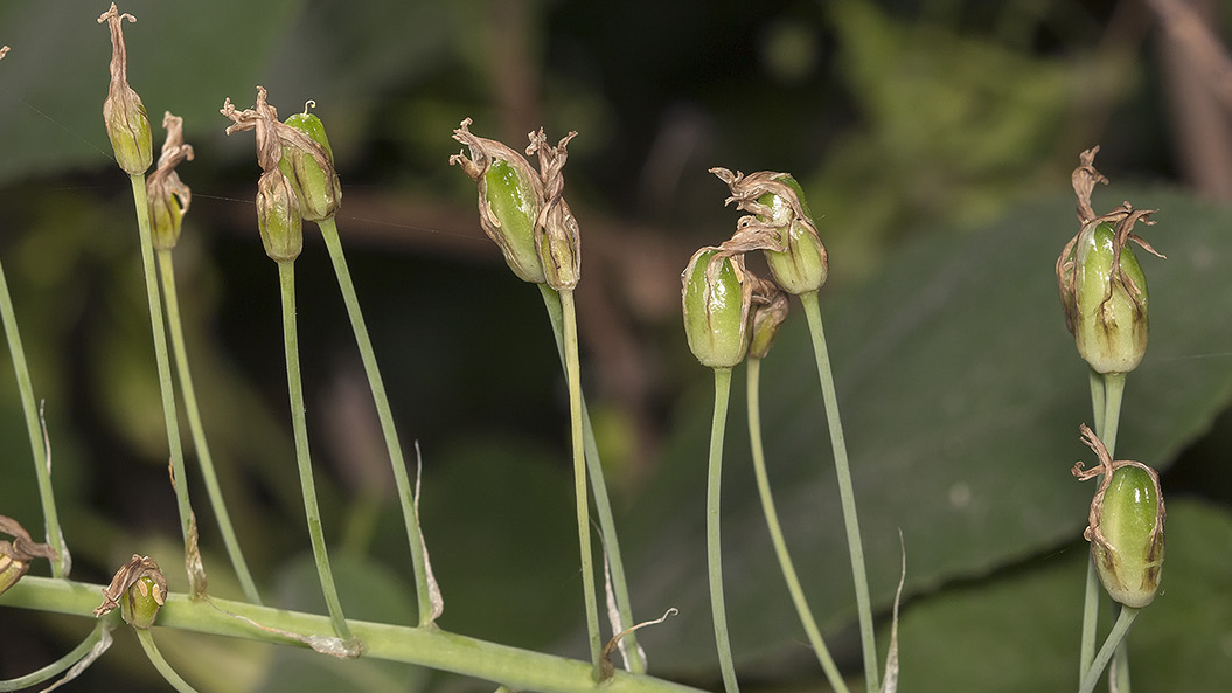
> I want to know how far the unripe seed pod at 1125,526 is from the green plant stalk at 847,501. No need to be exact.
Approximately 2cm.
